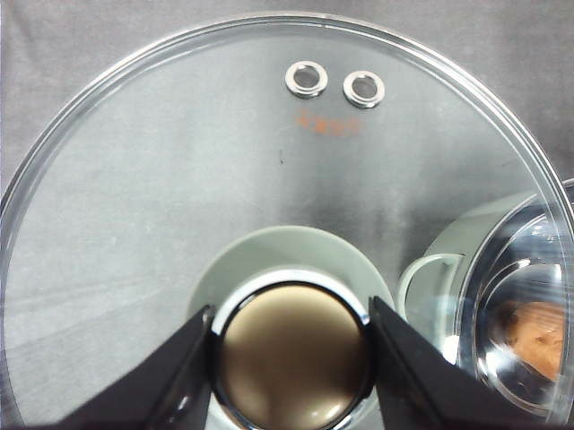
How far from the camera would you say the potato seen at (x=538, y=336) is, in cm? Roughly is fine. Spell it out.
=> Thirty-two centimetres
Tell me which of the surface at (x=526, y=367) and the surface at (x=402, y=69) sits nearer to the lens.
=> The surface at (x=526, y=367)
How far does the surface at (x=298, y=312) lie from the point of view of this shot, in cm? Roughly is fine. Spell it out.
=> Ten centimetres
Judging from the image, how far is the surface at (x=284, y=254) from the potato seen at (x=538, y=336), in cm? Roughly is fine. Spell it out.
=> Twenty-nine centimetres
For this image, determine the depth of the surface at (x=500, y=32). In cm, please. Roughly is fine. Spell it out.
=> Forty-six centimetres
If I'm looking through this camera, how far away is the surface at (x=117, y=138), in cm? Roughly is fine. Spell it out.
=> Forty-four centimetres
